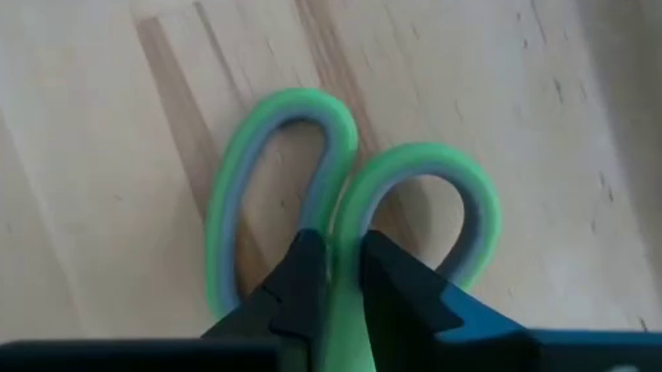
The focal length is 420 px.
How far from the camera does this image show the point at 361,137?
113 millimetres

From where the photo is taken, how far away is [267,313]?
0.065 m

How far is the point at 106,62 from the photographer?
0.107m

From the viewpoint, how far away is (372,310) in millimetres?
92

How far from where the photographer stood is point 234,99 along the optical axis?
110 millimetres

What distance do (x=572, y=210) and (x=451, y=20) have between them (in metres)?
0.060

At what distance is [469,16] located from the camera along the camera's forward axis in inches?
4.33

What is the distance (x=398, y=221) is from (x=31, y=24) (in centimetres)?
10.9

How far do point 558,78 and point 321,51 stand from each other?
6.2cm

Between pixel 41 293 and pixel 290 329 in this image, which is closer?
pixel 290 329

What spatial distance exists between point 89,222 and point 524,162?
11.9 cm

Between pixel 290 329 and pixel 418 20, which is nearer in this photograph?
pixel 290 329

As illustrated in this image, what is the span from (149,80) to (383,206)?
2.75 inches

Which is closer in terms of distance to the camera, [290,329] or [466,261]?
[290,329]

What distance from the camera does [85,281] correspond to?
0.115 meters

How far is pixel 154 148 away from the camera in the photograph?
0.111m

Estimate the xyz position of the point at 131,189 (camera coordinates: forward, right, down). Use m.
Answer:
(0.112, -0.054, 0.001)

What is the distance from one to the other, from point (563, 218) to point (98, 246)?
5.00 inches

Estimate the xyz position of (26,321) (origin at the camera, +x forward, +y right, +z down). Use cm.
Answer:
(11.6, -8.7, 3.9)

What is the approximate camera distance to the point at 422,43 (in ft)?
0.362

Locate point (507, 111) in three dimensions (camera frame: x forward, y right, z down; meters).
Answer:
(0.113, 0.046, -0.020)
